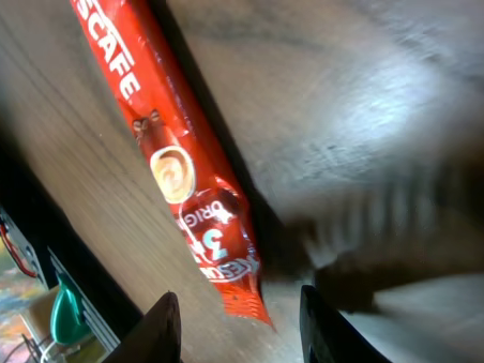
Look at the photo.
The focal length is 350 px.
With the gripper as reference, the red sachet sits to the left.
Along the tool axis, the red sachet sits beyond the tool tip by 17 millimetres.
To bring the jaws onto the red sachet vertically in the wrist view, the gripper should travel 38 millimetres up.
